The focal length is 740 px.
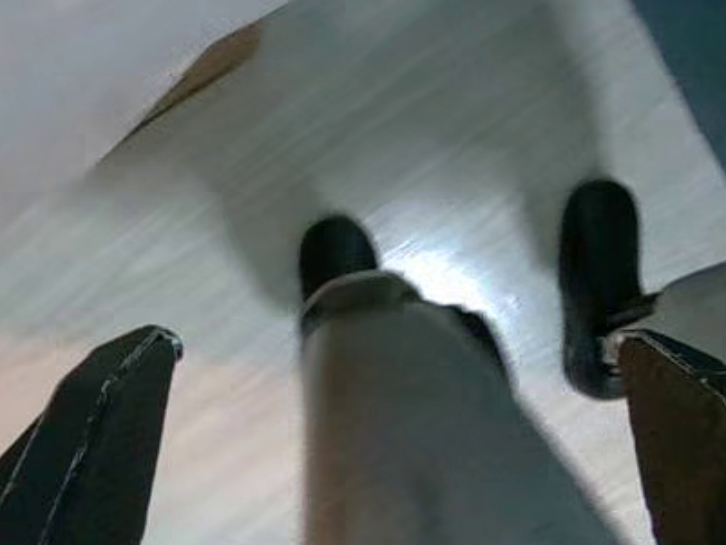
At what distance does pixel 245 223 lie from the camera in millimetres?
609

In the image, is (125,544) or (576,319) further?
(576,319)

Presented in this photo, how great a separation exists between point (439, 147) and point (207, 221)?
0.20 m

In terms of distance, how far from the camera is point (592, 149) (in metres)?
0.62

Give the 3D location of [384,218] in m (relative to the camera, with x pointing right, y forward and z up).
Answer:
(0.018, 0.618, 0.046)

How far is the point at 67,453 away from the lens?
7.6 centimetres

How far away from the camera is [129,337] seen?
0.10 meters

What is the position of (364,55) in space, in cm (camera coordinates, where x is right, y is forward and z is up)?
(0.1, 59.1, 17.5)

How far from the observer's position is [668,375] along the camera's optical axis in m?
0.10

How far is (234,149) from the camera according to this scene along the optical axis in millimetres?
597

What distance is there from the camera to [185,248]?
1.994 ft

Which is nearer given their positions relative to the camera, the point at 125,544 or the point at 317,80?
the point at 125,544

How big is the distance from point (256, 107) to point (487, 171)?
0.20m

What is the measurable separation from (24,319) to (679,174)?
56.6 cm

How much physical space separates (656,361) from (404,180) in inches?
20.37

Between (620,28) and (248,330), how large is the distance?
0.40 meters

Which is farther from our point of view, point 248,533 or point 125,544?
point 248,533

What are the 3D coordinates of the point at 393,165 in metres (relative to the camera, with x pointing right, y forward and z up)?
(0.025, 0.609, 0.089)

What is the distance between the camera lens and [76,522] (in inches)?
2.87

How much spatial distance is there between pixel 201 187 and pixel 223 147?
1.47 inches

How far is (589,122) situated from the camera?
2.021 feet
